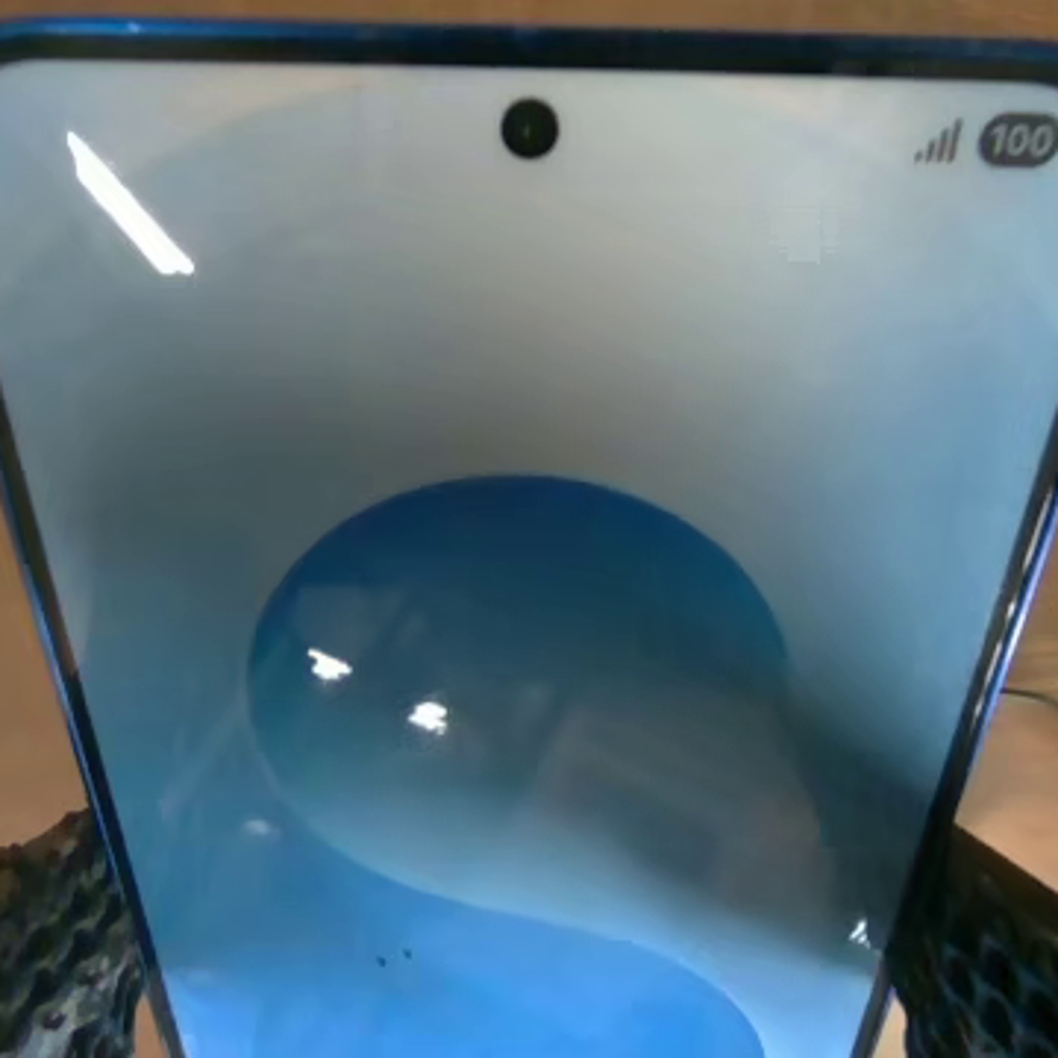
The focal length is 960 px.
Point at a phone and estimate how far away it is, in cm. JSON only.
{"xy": [533, 351], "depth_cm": 6.6}
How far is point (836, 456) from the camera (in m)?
0.070
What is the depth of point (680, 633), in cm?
7.7
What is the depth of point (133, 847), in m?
0.085
